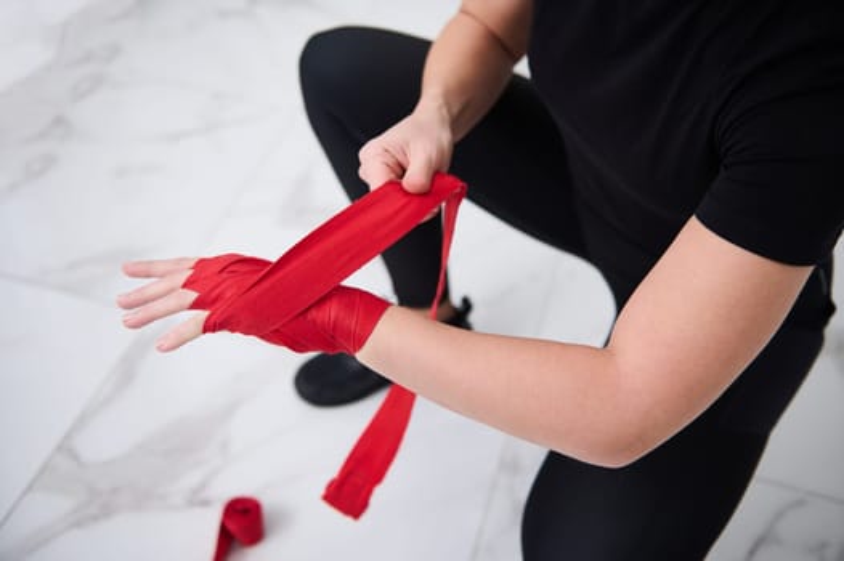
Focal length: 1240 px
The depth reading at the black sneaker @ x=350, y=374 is 155 cm.
